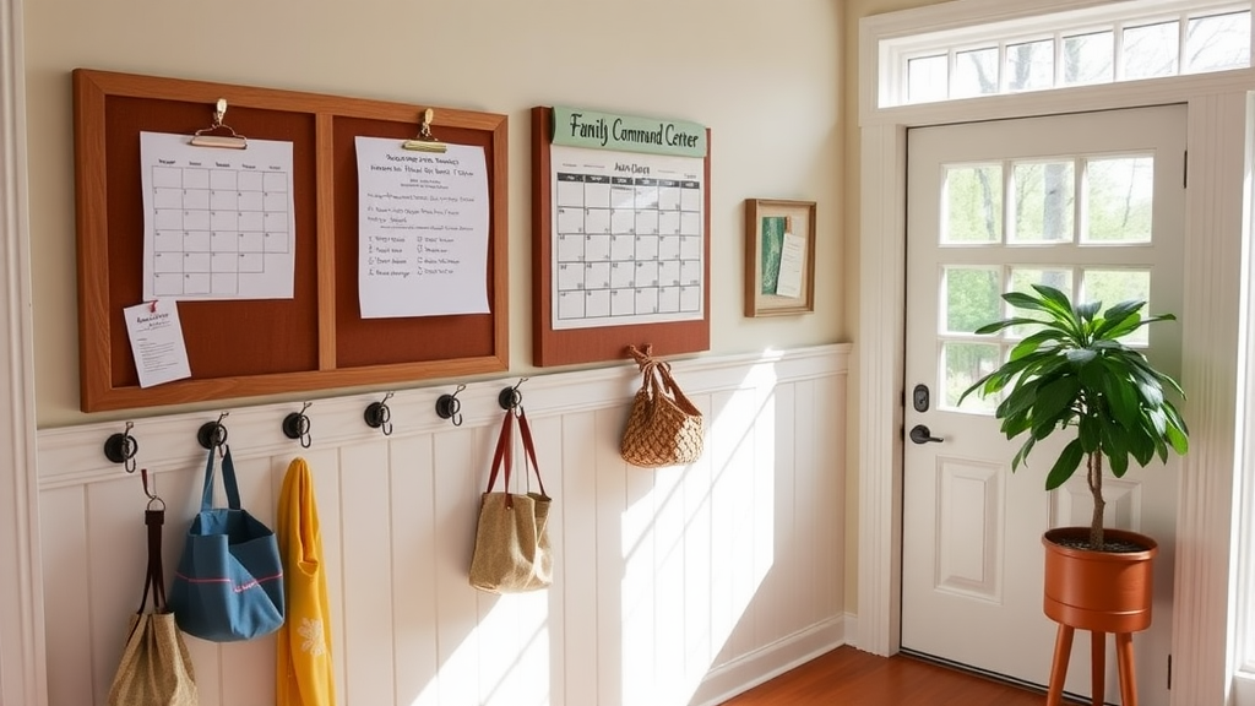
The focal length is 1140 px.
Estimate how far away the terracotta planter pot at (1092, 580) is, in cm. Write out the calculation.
Edge pixels: (1043, 580), (1154, 580)
True size: about 29.3 cm
Size in the image = 1154 - 1043 = 111 px
Depth = focal length * true size / size in the image = 1140 * 29.3 / 111 = 300.9 cm
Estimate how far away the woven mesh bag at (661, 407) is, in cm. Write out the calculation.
Edge pixels: (649, 345), (649, 468)
True size: about 32.9 cm
Size in the image = 468 - 345 = 123 px
Depth = focal length * true size / size in the image = 1140 * 32.9 / 123 = 304.9 cm
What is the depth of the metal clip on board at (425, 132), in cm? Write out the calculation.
Edge pixels: (401, 144), (447, 144)
True size: about 10.2 cm
Size in the image = 447 - 401 = 46 px
Depth = focal length * true size / size in the image = 1140 * 10.2 / 46 = 252.8 cm
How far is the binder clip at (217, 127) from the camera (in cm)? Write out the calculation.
Edge pixels: (188, 141), (248, 141)
True size: about 11.5 cm
Size in the image = 248 - 188 = 60 px
Depth = focal length * true size / size in the image = 1140 * 11.5 / 60 = 218.5 cm
